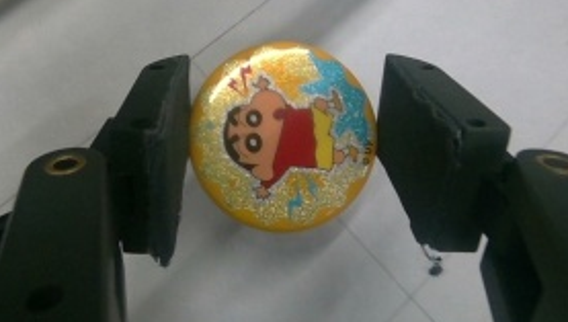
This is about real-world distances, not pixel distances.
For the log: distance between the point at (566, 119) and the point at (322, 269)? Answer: 9.1cm.
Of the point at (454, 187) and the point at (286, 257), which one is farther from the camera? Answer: The point at (286, 257).
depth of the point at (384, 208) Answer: 12.9cm.
